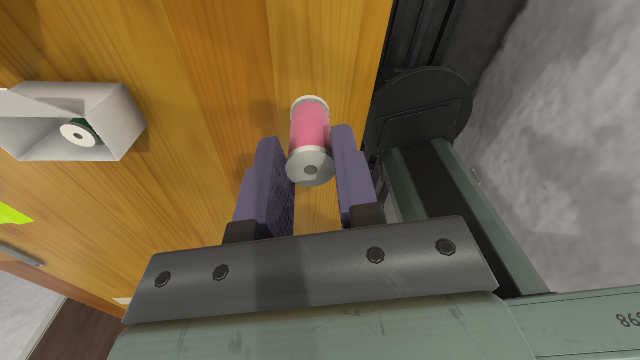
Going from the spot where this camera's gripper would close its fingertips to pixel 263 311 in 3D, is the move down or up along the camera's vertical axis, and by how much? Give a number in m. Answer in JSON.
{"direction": "down", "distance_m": 0.045}

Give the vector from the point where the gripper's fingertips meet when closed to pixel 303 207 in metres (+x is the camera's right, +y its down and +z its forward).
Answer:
(-0.025, 0.064, 0.300)

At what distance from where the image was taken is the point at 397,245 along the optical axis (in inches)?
2.43

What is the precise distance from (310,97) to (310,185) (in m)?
0.058

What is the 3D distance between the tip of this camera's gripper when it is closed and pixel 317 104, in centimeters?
3.8

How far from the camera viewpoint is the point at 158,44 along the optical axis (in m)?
0.224

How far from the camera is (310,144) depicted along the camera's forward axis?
118 millimetres

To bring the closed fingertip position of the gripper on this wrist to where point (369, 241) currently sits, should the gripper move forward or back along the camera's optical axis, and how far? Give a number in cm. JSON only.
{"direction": "back", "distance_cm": 6.7}

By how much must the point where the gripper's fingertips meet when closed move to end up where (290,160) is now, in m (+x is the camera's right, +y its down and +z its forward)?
(-0.010, 0.003, -0.013)

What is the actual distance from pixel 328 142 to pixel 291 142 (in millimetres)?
20

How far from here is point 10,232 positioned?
17.61 inches

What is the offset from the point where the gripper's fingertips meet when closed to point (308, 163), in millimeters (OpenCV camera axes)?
(-1, 4, -11)

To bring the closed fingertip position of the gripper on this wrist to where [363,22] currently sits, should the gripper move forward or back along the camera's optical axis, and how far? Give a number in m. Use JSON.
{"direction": "forward", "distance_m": 0.088}

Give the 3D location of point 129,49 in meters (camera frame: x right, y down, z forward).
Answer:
(-0.185, -0.127, 0.226)

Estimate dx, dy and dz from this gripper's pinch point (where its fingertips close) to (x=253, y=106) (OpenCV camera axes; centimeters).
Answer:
(-7.4, -7.5, 14.6)

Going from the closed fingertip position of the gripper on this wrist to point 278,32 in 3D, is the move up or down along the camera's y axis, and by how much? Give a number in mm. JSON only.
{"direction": "up", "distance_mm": 128}

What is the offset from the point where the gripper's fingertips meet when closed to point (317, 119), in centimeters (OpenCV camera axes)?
(0.4, -2.2, 0.4)

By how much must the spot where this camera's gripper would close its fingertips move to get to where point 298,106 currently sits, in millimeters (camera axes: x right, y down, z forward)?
(-8, -34, 16)

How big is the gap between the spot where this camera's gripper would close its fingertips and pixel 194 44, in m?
0.192
